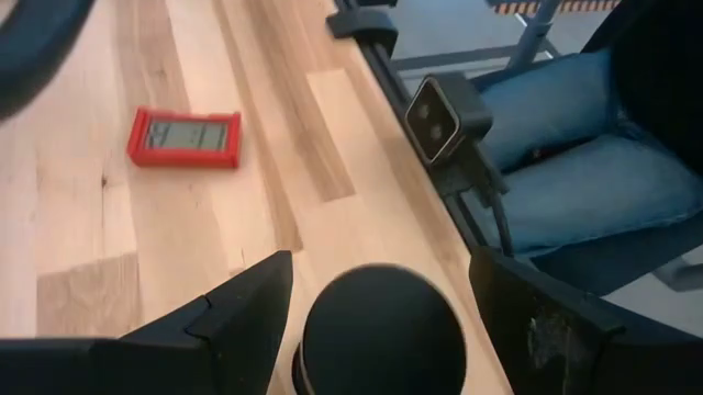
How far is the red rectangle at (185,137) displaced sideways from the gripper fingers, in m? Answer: left 0.116
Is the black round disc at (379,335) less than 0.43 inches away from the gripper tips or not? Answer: No
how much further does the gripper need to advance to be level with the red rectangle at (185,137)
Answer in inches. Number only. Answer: 4.9
